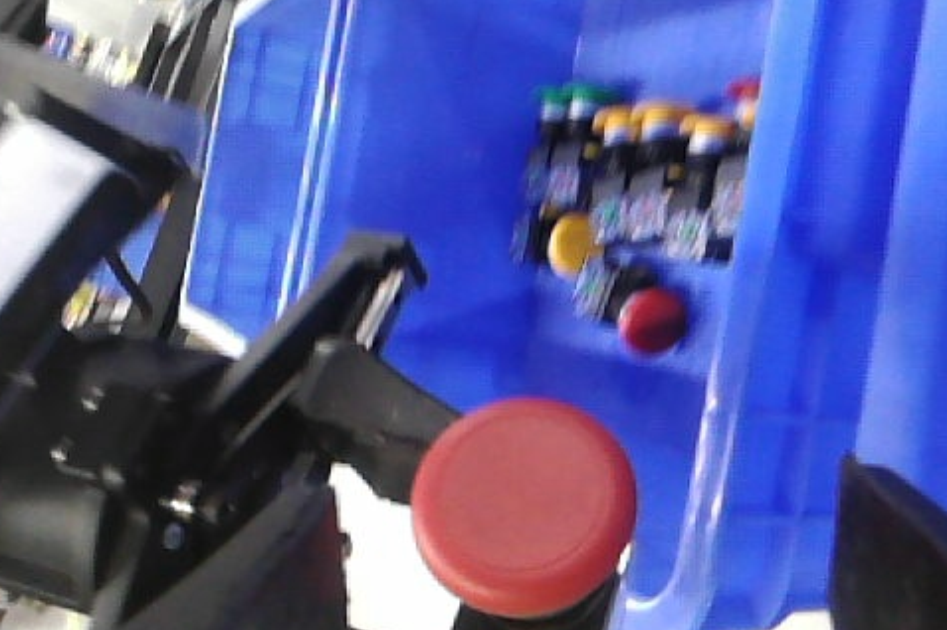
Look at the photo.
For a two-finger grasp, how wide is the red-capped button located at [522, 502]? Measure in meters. 0.039 meters, roughly.
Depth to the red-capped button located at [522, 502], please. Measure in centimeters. Estimated at 17.2 centimeters.
